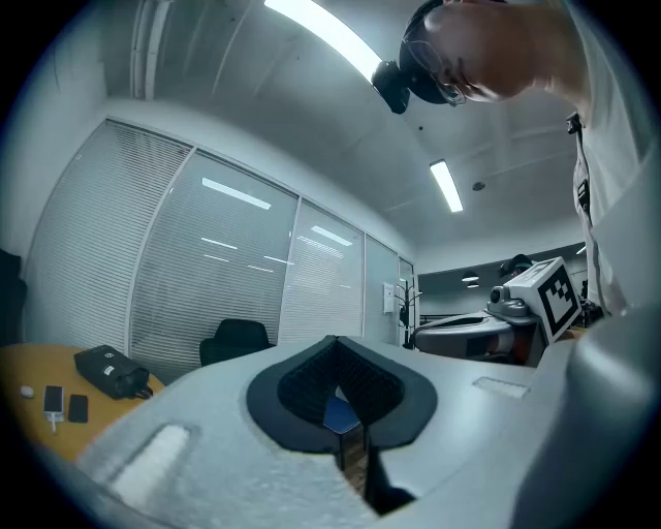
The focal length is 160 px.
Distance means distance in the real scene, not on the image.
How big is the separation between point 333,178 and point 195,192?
1.566m

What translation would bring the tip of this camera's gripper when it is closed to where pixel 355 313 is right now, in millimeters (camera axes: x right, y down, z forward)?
(289, 551, 1679)

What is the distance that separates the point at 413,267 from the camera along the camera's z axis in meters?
3.375

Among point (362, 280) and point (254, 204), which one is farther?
point (362, 280)

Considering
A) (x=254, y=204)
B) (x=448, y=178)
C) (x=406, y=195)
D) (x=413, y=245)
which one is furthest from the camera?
(x=413, y=245)

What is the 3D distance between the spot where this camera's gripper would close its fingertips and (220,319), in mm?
1157

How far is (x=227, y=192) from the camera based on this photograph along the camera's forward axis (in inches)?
41.33

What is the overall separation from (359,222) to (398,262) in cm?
118.1

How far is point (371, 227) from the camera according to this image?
7.573 feet

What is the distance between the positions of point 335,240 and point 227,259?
43.90 inches

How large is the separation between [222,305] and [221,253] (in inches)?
14.39

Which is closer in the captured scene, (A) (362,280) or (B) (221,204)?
(B) (221,204)

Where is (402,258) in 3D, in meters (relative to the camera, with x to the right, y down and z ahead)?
(1.435, -0.081, 2.968)

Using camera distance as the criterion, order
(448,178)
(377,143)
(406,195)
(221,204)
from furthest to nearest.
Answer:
(406,195), (377,143), (448,178), (221,204)

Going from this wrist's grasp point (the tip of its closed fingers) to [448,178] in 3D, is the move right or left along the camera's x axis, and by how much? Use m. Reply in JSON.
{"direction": "right", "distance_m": 1.417}

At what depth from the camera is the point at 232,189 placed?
1078 millimetres

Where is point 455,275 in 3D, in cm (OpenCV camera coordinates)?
(316.3, 31.8, 332.2)

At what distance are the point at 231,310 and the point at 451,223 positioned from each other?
12.909 ft

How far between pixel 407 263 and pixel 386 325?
1.582 m

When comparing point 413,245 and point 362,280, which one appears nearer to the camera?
point 362,280

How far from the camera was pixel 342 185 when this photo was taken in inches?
79.05

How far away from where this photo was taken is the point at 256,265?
1.148 m

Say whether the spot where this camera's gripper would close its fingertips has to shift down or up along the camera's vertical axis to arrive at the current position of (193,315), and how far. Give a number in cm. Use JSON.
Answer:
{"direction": "down", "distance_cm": 29.2}

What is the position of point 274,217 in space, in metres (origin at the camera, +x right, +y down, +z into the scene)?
(-0.500, -0.402, 1.307)

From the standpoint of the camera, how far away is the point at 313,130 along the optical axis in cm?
163.9

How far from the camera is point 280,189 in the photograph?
137.9 centimetres

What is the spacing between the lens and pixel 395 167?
204.1 centimetres
